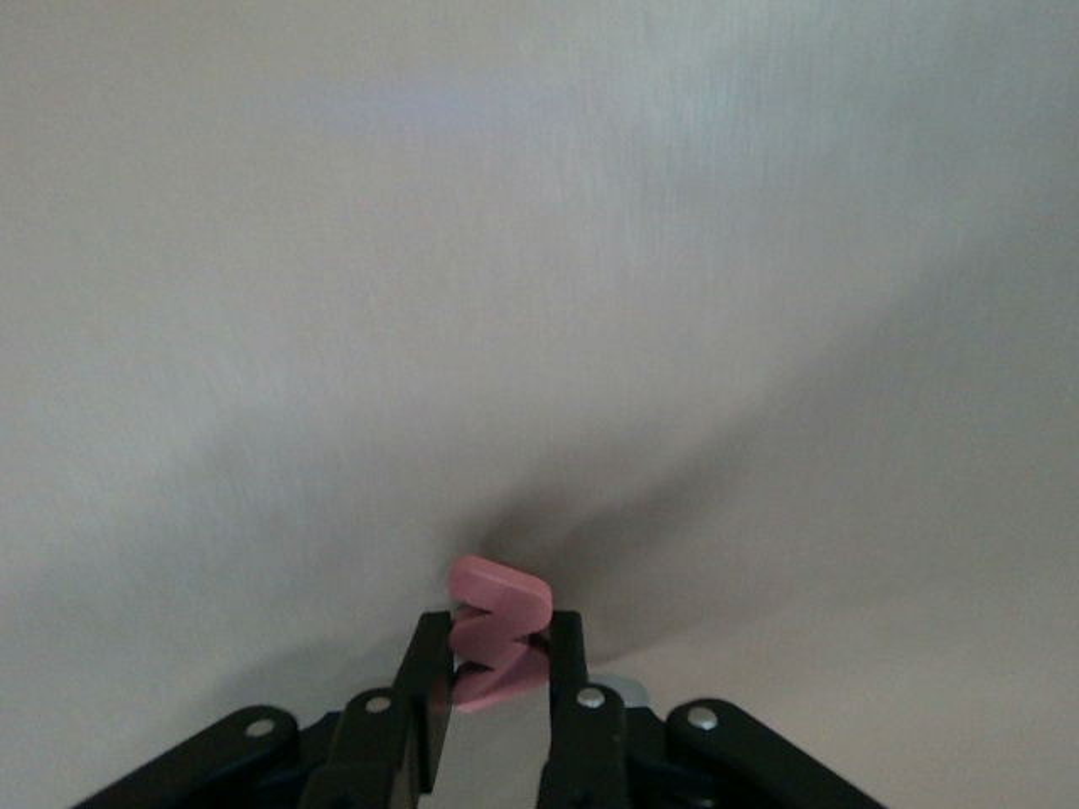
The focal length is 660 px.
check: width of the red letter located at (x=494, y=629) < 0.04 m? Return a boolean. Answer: True
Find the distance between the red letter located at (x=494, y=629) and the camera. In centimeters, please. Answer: 14.4 cm or so.
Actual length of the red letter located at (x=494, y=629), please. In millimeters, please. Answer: I'd guess 32 mm.
